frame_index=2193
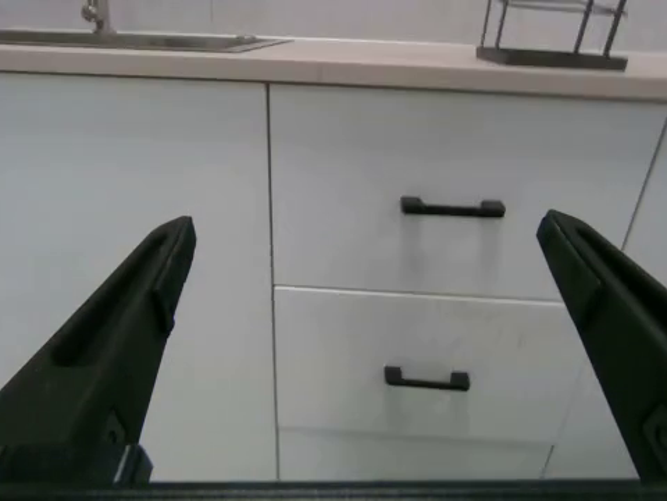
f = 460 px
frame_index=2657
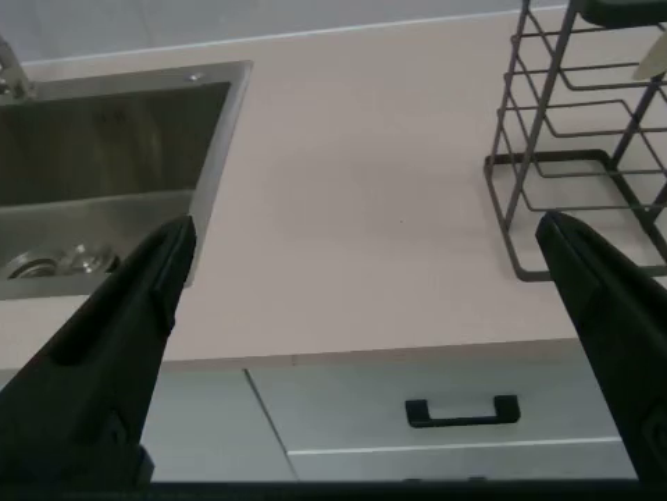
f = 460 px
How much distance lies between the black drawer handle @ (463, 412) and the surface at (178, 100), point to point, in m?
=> 0.533
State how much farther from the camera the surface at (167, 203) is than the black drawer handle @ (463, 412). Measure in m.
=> 0.275
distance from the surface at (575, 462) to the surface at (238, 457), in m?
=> 0.402
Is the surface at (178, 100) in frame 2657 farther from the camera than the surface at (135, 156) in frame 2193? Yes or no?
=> yes
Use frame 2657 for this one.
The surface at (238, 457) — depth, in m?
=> 0.506
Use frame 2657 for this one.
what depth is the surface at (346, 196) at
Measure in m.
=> 0.433
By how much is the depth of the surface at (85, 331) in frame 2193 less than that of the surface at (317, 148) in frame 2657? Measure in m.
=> 0.404
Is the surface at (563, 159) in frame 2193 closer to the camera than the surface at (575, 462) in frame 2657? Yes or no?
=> yes
